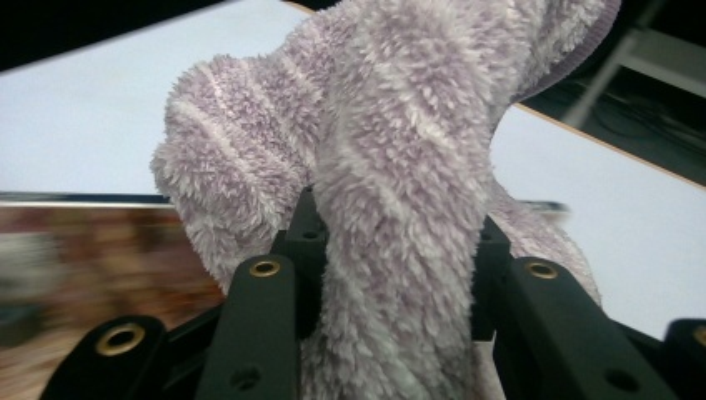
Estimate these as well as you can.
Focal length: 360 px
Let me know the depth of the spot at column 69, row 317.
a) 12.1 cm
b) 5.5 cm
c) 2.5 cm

a

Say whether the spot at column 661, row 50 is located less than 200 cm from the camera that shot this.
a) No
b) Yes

b

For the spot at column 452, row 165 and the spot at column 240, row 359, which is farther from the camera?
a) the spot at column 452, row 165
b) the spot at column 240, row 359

a

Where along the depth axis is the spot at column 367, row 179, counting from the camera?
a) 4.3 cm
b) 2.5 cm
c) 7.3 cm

c

